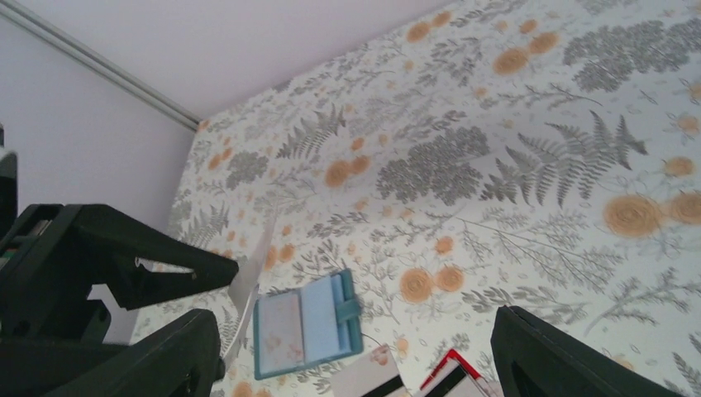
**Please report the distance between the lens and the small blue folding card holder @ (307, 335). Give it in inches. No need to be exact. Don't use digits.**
Seventeen inches.

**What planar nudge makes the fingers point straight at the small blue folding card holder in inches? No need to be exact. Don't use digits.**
Three inches left; eleven inches down.

